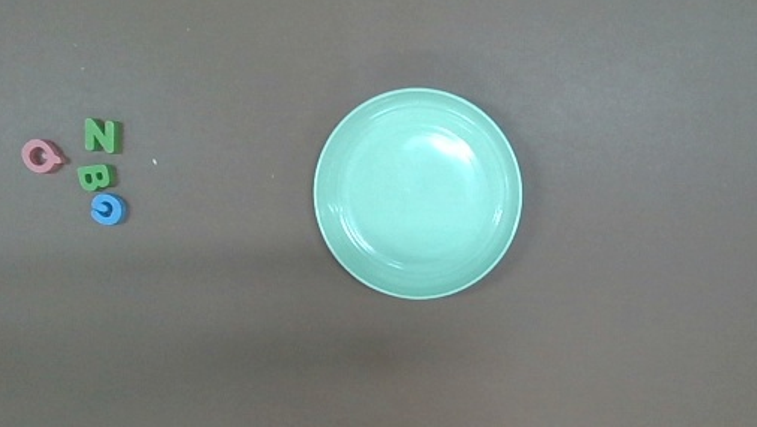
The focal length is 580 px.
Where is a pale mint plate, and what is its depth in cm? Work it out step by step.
Location: (418, 185)
Edges: (418, 89), (418, 298)
Size in pixels = 298 - 89 = 209 px
Real size ≈ 19.9 cm
Depth = focal length · real size / size in pixels = 580 · 19.9 / 209 = 55.2 cm
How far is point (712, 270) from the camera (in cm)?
57.6
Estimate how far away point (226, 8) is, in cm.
54.4
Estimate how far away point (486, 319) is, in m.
0.59
